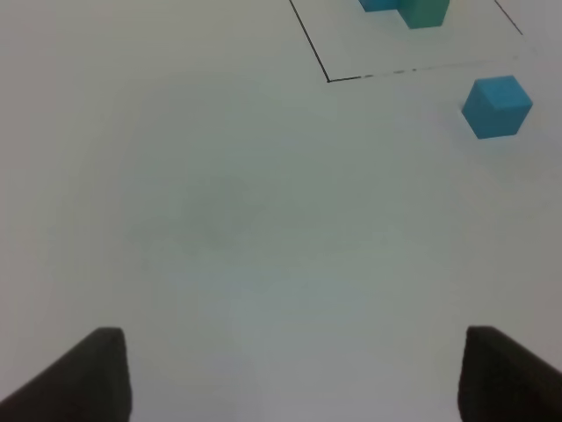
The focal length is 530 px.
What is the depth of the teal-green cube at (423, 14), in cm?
56.5
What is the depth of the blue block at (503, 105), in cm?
46.2
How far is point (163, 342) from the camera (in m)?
0.349
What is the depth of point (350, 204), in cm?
43.4
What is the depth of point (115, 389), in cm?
11.8
